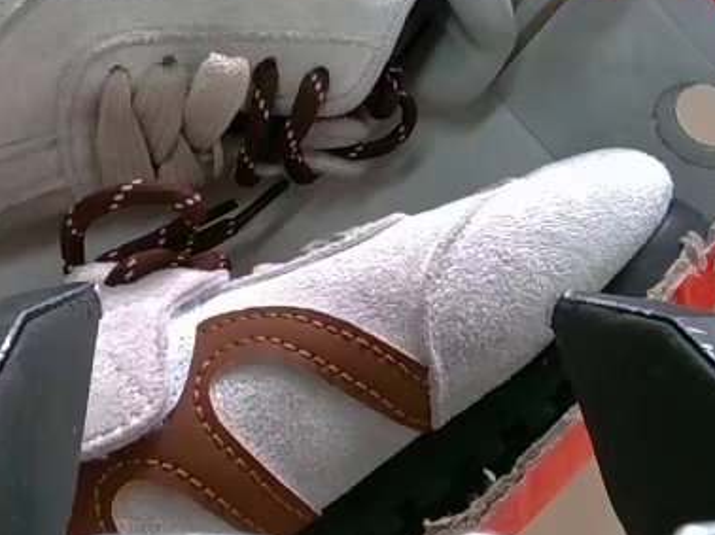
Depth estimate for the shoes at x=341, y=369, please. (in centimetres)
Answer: 12.3 cm.
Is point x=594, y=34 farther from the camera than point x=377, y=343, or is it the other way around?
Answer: Point x=594, y=34.
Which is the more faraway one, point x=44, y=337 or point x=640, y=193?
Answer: Point x=640, y=193.
